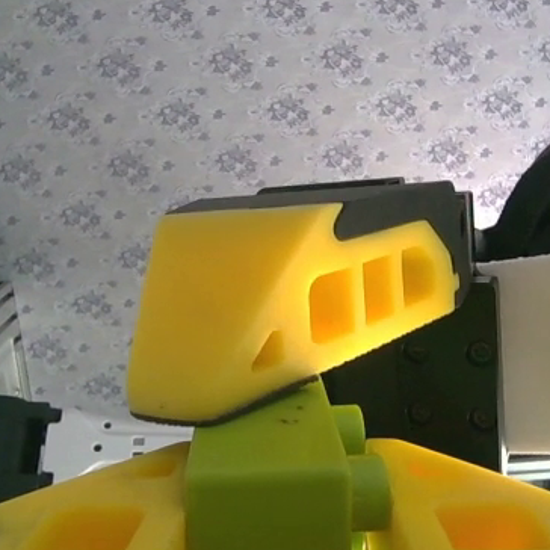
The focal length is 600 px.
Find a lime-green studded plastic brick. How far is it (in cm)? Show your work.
Pixel: (284, 488)
Opposite edges: (186, 495), (389, 495)
Apparent size = 389 - 186 = 203 px
Real size: about 2.4 cm
Distance = focal length * real size / apparent size = 600 * 2.4 / 203 = 7.1 cm
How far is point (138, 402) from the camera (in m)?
0.084
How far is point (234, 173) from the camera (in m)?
0.724
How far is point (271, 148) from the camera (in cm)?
71.8
